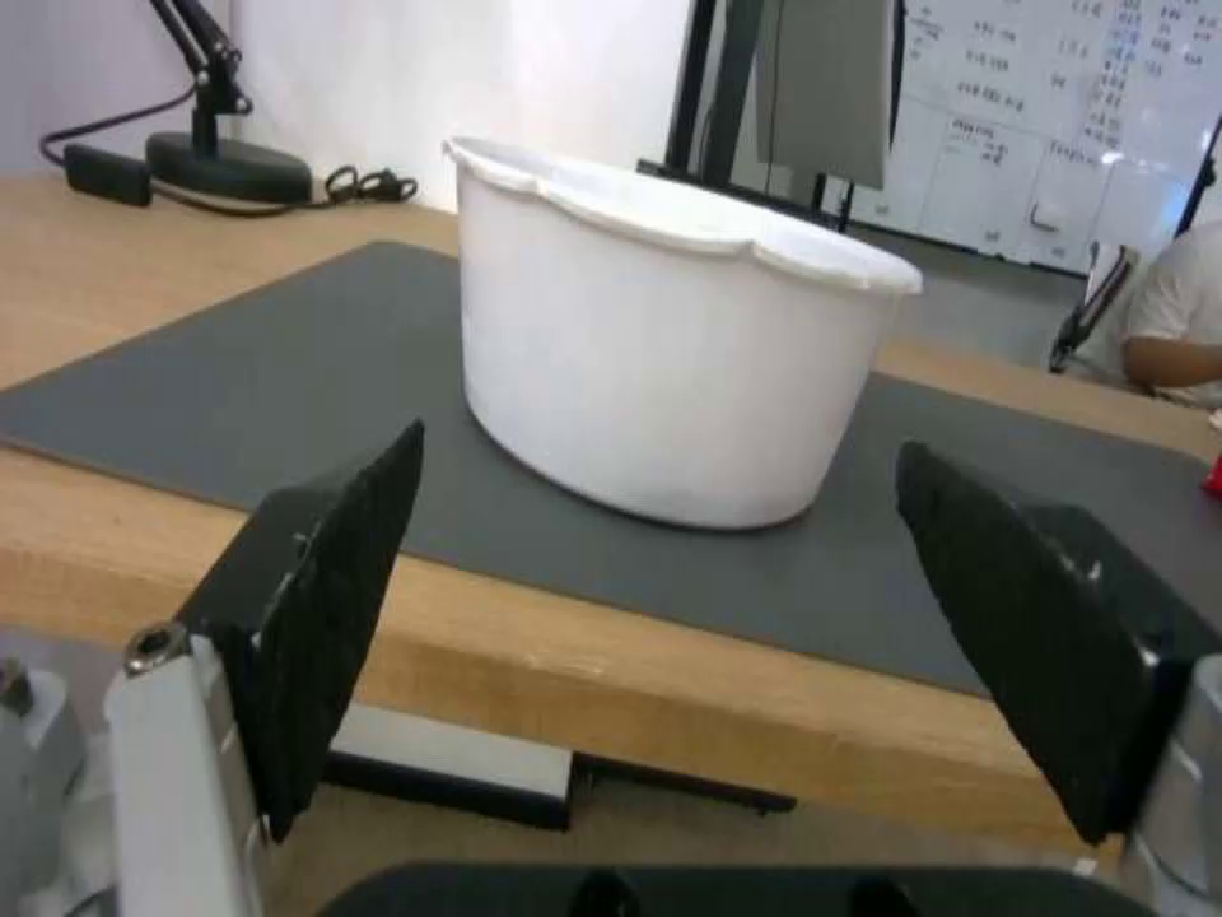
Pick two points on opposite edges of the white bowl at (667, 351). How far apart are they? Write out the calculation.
Real size ~ 17.5 cm
Endpoints: (461, 291), (853, 406)
Size in the image = sqrt((853 - 461)**2 + (406 - 291)**2) = 409 px
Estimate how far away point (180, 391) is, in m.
0.271
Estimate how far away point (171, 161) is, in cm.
56.7
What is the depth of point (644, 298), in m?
0.219
